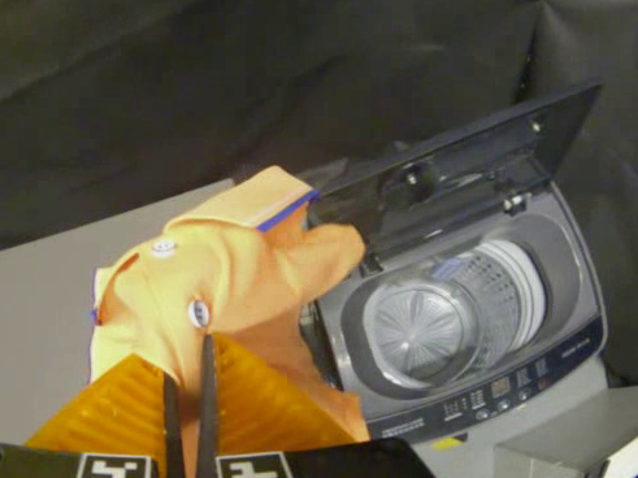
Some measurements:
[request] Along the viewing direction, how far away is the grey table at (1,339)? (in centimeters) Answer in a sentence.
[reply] The grey table at (1,339) sits about 27.1 centimetres away.
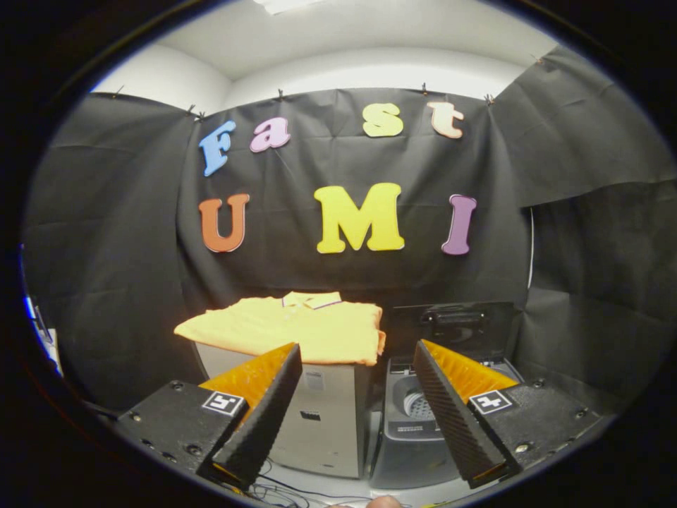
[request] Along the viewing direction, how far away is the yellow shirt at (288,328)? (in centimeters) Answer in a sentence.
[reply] The yellow shirt at (288,328) sits about 41.7 centimetres away.
